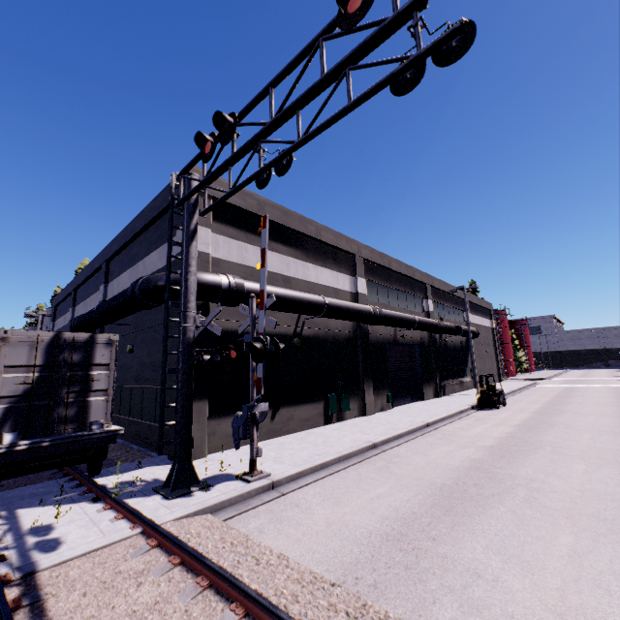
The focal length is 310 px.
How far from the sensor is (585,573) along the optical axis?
4645mm

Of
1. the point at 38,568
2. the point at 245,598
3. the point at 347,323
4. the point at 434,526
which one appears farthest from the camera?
the point at 347,323

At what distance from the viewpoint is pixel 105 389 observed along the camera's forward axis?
29.1 feet

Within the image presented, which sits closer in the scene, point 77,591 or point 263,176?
point 77,591

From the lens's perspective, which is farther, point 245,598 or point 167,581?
point 167,581

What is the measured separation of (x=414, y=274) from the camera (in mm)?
26047

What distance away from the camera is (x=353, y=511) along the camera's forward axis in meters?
6.95

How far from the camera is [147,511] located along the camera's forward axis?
6.71 m

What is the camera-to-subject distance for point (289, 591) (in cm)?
431

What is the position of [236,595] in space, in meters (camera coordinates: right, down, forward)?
(-0.97, 3.79, 4.12)

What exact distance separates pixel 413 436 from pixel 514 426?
18.4ft

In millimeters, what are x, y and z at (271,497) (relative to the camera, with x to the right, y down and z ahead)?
(-949, 4651, 7691)

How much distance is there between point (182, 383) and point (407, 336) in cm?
1918

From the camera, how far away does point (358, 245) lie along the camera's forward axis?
20281 mm

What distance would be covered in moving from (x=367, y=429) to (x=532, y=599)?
1033 centimetres

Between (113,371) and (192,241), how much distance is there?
4.44 meters

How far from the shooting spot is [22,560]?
5098mm

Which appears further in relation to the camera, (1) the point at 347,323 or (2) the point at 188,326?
(1) the point at 347,323

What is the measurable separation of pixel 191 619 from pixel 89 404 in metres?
6.68

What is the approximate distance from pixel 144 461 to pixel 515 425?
16427mm

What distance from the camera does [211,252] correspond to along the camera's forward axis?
492 inches

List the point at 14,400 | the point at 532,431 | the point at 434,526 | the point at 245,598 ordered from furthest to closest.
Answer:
the point at 532,431 → the point at 14,400 → the point at 434,526 → the point at 245,598

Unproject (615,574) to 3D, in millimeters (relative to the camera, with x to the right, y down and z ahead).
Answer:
(4533, 3930, 4598)
